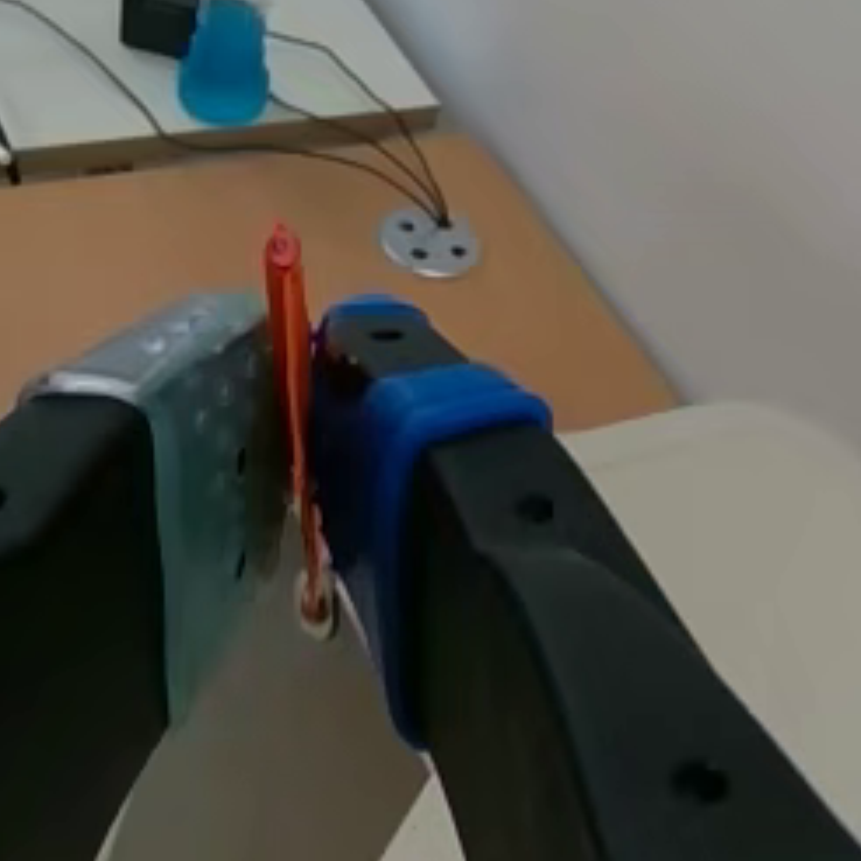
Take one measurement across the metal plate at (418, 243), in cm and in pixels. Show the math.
True size ≈ 7.3 cm
Opposite edges: (384, 233), (482, 258)
Size in the image = √((482 − 384)² + (258 − 233)²) = 101 px
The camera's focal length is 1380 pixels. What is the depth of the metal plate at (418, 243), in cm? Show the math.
Depth = focal length × true size ÷ size in the image = 1380 × 7.3 ÷ 101 = 99.7 cm
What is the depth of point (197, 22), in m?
1.011
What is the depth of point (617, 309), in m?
0.977
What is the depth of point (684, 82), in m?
0.873
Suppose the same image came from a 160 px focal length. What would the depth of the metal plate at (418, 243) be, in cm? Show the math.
Depth = focal length × true size ÷ size in the image = 160 × 7.3 ÷ 101 = 11.6 cm
